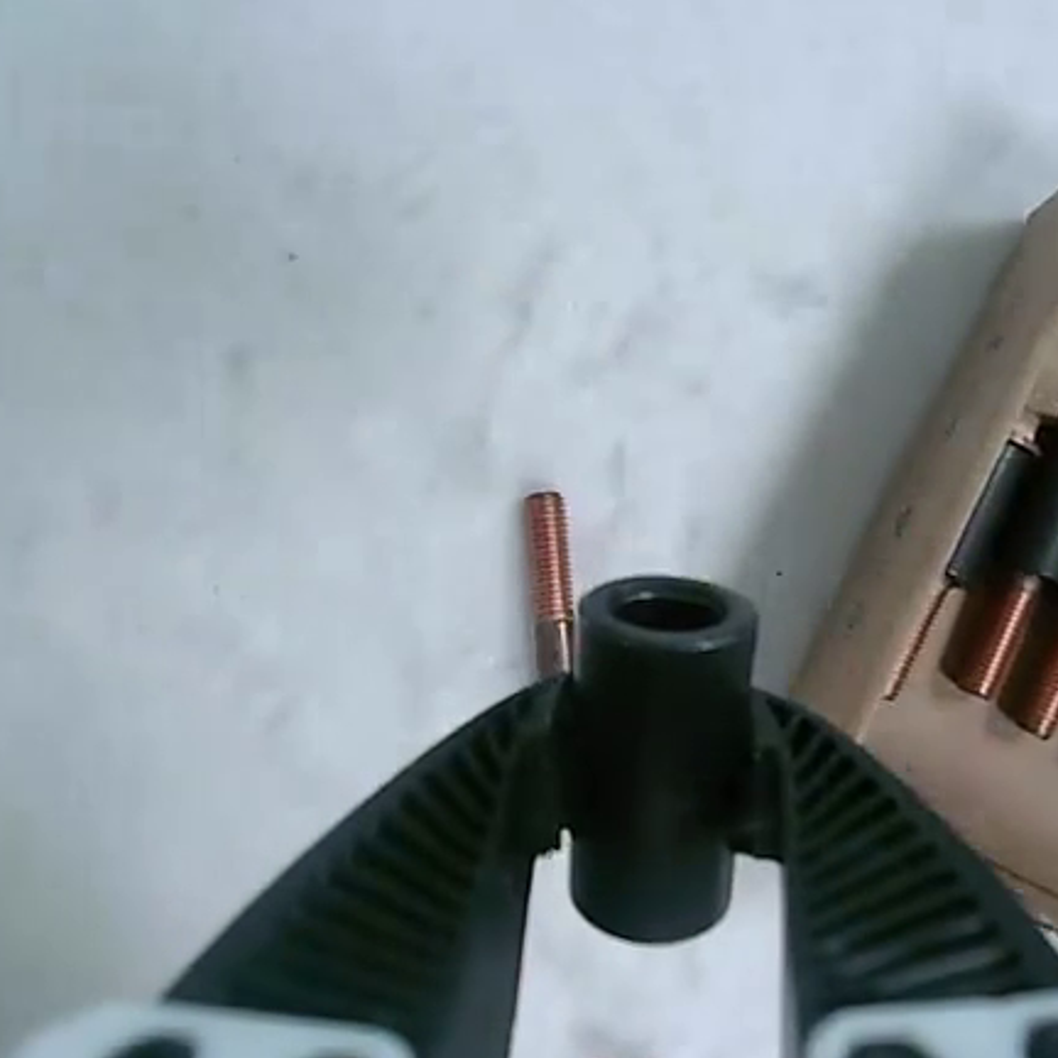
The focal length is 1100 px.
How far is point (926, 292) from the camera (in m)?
0.27
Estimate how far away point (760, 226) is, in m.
0.27
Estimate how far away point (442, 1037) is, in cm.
8.0
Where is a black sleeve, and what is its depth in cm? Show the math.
Pixel: (662, 797)
Edge pixels: (657, 942), (663, 577)
Size in the image = sqrt((663 - 657)^2 + (942 - 577)^2) = 365 px
True size ≈ 4.2 cm
Depth = focal length * true size / size in the image = 1100 * 4.2 / 365 = 12.7 cm
